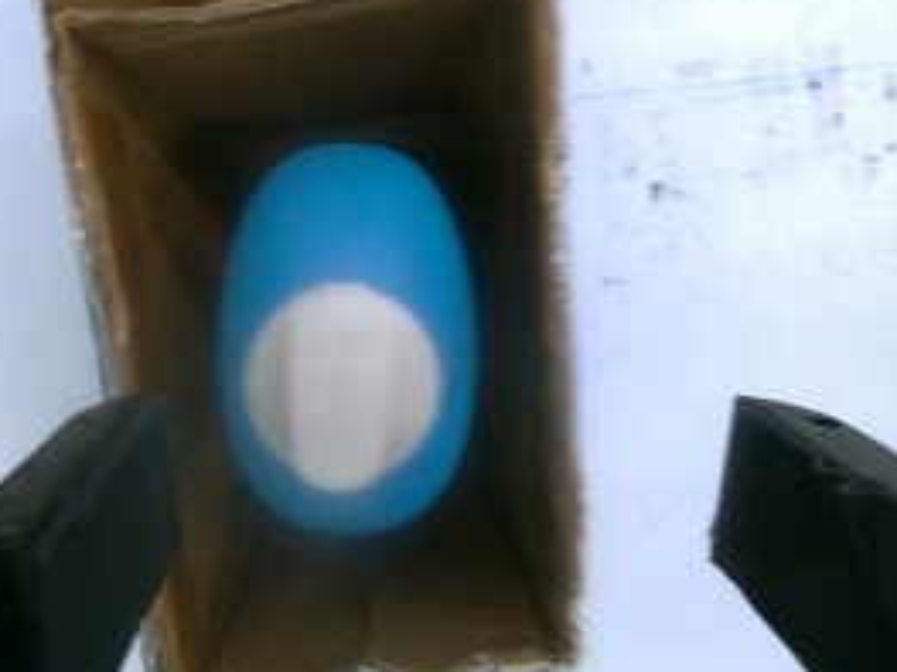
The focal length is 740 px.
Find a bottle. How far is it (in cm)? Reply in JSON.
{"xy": [349, 363], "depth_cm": 14.4}
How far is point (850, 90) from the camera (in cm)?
30.2
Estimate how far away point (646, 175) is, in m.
0.307
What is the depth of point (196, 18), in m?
0.149
